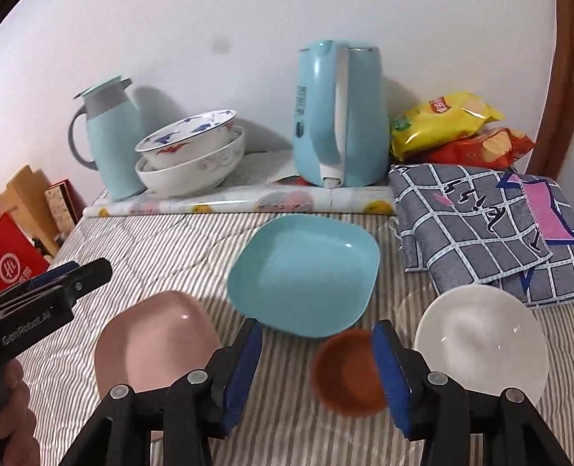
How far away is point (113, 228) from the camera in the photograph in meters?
0.428

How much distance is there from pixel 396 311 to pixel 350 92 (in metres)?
0.254

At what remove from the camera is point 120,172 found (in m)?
0.449

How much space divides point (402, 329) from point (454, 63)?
437 millimetres

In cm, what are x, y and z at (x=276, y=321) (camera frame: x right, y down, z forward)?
(-1.1, 8.5, 25.4)

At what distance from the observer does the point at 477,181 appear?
26.0 centimetres

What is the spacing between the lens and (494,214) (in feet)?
0.811

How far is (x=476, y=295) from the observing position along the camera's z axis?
0.592ft

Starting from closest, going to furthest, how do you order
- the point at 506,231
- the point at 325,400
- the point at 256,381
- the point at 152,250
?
the point at 325,400 → the point at 256,381 → the point at 506,231 → the point at 152,250

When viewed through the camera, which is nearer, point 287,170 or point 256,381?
point 256,381

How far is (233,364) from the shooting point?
3.16 inches

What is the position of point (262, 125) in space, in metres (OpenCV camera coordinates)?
(-0.051, -0.206, 0.495)

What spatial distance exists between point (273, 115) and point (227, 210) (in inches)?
8.64

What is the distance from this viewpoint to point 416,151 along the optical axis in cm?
36.2

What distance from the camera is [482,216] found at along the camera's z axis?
9.82 inches

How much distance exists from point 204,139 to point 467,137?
37.7 cm

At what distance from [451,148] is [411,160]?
2.68 inches

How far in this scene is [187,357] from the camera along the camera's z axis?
23.2cm

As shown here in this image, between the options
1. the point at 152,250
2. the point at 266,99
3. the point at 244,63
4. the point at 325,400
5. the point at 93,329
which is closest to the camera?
the point at 325,400

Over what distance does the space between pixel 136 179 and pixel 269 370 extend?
0.444m

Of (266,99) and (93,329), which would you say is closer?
(93,329)

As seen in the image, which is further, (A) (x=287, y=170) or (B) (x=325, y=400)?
(A) (x=287, y=170)

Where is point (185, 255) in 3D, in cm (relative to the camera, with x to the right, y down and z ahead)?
(-13.7, 2.8, 34.5)
